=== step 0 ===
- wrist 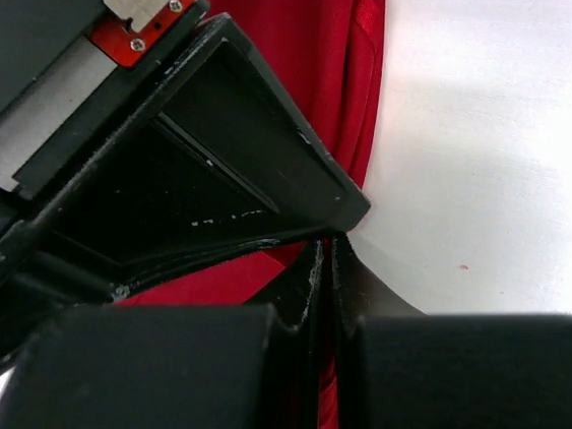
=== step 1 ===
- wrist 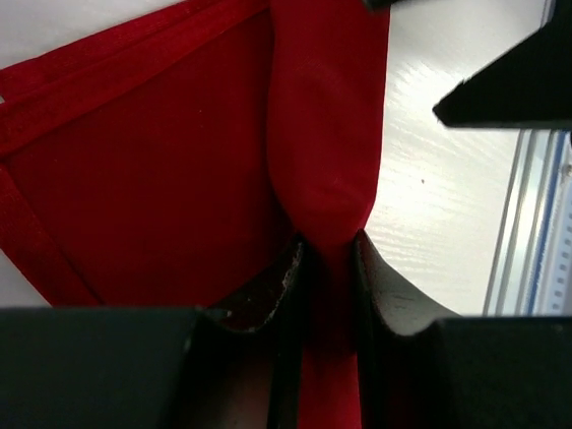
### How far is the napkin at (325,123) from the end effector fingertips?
42 millimeters

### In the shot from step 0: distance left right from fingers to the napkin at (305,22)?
left: 8 millimeters

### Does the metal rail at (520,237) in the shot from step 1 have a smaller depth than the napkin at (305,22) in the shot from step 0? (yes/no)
no

